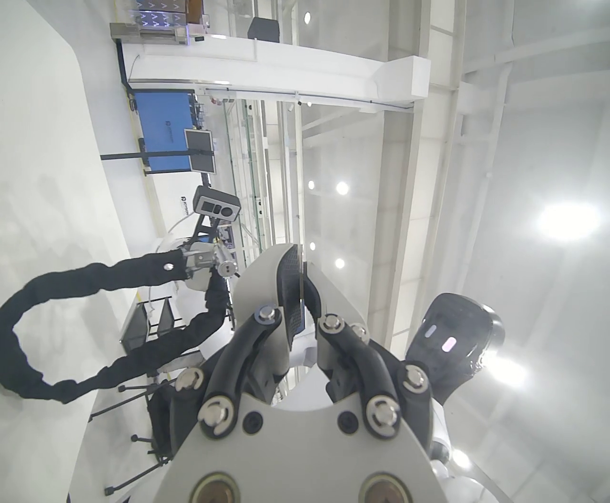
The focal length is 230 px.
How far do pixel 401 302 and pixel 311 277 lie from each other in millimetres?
5050

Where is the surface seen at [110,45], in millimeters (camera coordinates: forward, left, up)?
(2962, 2753, 3127)

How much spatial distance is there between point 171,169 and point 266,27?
2.862m

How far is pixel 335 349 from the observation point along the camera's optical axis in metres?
0.082

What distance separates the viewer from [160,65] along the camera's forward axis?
339.3cm

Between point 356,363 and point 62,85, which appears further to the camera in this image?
point 62,85

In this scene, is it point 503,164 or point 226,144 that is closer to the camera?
point 503,164

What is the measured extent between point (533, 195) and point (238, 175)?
5.263 metres

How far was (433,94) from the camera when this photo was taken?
345.9 centimetres

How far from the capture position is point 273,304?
0.095 metres

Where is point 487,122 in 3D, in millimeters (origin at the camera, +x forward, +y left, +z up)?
(2911, -2560, 1872)

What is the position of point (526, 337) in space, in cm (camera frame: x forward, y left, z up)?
(274.5, -295.0, -99.6)

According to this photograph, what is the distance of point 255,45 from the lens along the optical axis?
354.7 centimetres

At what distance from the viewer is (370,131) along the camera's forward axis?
4.306 m

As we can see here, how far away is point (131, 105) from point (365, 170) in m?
4.284

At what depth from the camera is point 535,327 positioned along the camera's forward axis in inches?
104.04

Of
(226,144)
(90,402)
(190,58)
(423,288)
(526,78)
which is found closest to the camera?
(90,402)

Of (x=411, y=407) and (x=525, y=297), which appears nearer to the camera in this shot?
(x=411, y=407)

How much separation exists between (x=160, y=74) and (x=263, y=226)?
3548mm

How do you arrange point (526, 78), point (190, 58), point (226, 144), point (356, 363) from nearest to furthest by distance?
1. point (356, 363)
2. point (526, 78)
3. point (190, 58)
4. point (226, 144)

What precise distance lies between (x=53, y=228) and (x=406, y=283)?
16.084 ft

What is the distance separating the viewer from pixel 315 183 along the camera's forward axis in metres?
5.177

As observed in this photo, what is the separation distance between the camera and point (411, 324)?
4972 millimetres
